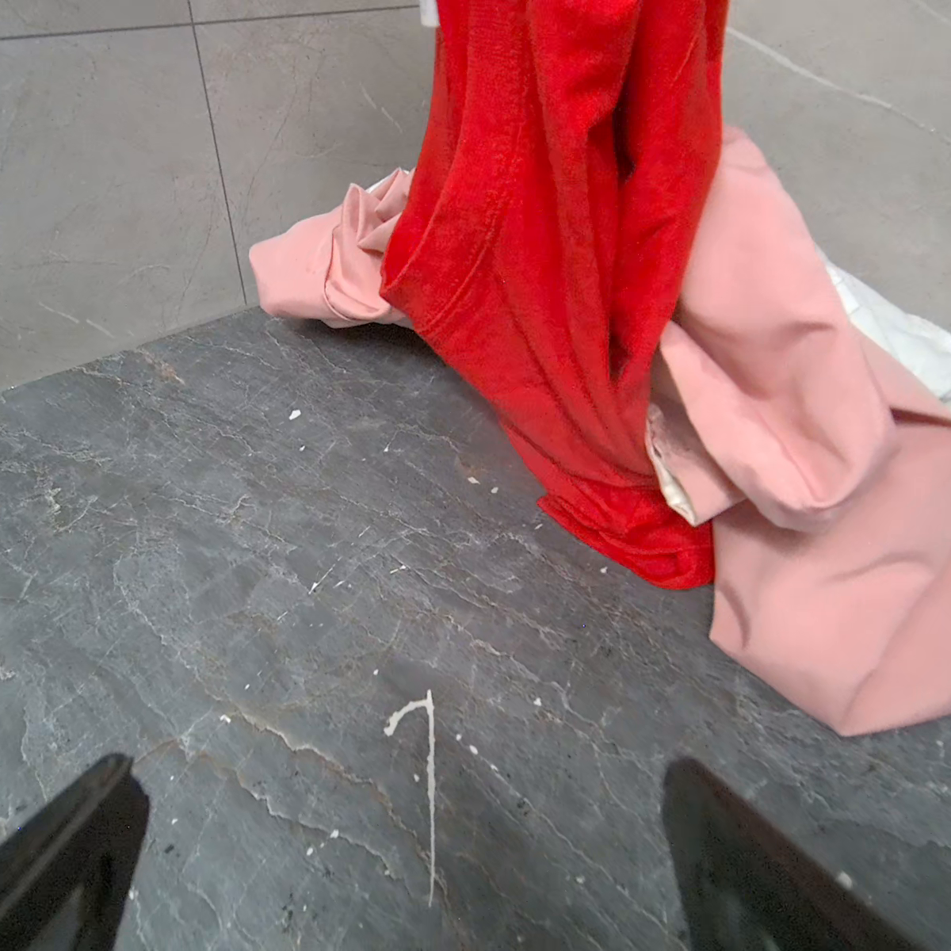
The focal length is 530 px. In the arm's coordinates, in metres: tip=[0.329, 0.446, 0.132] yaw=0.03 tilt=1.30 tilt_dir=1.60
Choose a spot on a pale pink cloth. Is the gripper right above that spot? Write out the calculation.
Pale pink cloth: at (896, 602)
Where the gripper would land: (389, 929)
Gap right in the image ≈ 0.194 m
Gap up in the image ≈ 0.083 m
Image right, in the arm's axes = (cos(yaw), sin(yaw)) = (cos(0.03), sin(0.03)) = (1.000, 0.030)
Image up, in the arm's axes = (-sin(yaw), cos(yaw)) = (-0.030, 1.000)
Move = gap right × image right + gap up × image up = 0.194 × (1.000, 0.030) + 0.083 × (-0.030, 1.000) = (0.192, 0.089) m
Goal = tip + move = (0.329, 0.446) + (0.192, 0.089) = (0.521, 0.535) m
Distance to move = √(0.192² + 0.089²) = 0.212 m
Lined up (within 0.02 m)? 0.212 ≥ 0.02, so no
